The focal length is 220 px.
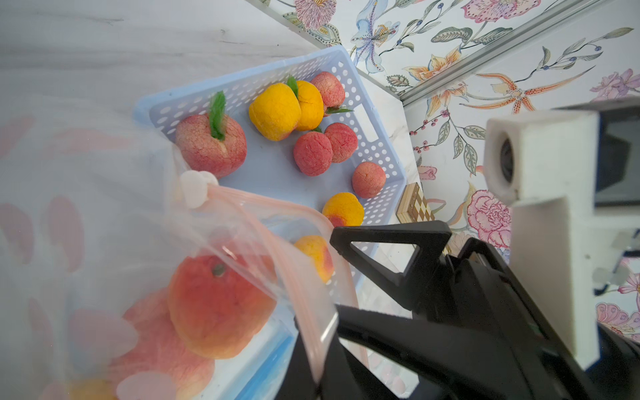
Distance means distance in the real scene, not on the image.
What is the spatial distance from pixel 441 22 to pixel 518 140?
0.629m

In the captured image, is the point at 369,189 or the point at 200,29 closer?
the point at 200,29

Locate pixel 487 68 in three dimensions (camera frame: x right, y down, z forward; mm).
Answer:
(489, -340, 642)

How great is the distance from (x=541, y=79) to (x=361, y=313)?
792 millimetres

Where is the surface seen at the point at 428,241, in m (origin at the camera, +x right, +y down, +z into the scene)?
(0.069, 0.027, 0.139)

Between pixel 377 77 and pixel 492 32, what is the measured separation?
0.969 feet

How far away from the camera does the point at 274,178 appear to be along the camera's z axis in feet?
1.011

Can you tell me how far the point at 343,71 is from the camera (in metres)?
0.371

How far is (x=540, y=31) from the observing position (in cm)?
55.8

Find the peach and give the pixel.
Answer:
(215, 305)

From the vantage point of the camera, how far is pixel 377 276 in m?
0.160

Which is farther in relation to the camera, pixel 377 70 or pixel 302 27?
pixel 377 70

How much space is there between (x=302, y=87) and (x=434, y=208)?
617mm

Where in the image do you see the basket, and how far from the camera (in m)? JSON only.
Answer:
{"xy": [242, 76], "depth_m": 0.212}

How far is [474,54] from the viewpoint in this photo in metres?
0.642

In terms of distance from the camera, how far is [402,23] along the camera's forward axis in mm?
525

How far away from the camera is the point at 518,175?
0.080 m

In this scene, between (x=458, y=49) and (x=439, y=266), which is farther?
(x=458, y=49)

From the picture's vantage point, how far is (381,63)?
25.01 inches
